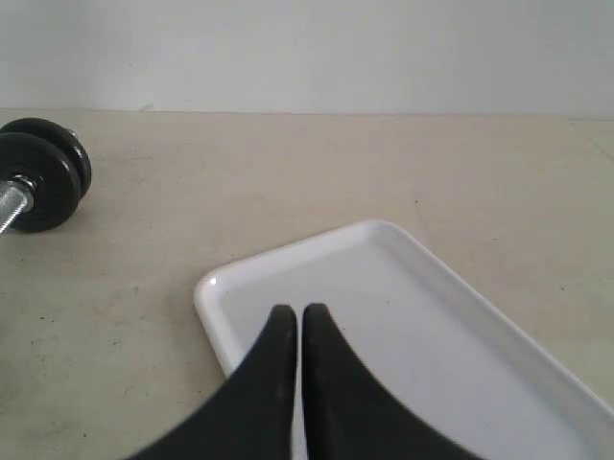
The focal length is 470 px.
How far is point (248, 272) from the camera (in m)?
0.392
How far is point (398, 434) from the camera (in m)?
0.065
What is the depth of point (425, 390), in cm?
30.9
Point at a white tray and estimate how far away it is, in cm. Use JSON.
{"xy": [436, 342], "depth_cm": 34.0}
